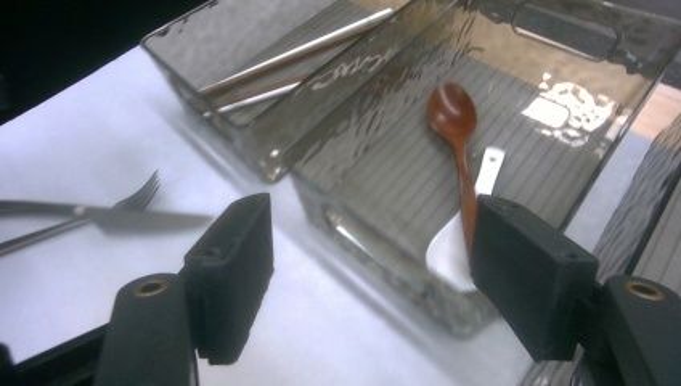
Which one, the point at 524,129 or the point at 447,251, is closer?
the point at 447,251

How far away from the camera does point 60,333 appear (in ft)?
0.835

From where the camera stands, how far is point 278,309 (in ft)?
0.810

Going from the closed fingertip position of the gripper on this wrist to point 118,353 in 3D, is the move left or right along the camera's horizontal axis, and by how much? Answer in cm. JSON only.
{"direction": "left", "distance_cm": 4.1}

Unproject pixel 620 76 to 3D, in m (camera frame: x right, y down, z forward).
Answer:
(0.233, -0.097, 0.287)

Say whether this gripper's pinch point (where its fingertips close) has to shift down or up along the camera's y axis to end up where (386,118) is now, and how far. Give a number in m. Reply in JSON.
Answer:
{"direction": "up", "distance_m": 0.071}

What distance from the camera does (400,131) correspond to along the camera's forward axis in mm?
315

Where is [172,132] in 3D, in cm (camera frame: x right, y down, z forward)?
(-16.6, -6.0, 34.6)

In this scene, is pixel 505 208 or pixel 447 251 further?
pixel 447 251

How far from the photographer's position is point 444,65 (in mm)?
337

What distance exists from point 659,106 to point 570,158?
104mm

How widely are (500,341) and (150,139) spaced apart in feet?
1.144

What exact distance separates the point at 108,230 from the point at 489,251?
0.313 meters

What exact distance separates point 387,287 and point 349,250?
0.038m

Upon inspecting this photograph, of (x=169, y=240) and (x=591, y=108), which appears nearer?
(x=169, y=240)

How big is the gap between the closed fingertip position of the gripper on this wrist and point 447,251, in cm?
14.0

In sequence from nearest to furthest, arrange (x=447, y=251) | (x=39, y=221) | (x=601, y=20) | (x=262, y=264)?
(x=262, y=264) → (x=447, y=251) → (x=601, y=20) → (x=39, y=221)

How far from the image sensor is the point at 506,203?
0.092 meters

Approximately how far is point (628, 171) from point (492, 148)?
0.105 m

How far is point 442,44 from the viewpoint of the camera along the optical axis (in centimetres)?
32.6

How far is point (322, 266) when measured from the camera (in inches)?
10.24

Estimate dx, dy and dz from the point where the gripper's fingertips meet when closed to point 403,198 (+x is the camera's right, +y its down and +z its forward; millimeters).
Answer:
(42, -2, 167)

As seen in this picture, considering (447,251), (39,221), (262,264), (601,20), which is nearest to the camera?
(262,264)

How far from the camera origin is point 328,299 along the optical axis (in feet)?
0.810

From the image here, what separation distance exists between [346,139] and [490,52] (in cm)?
19.5

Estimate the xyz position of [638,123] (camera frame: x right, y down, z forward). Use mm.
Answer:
(254, -60, 295)

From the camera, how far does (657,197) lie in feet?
0.621
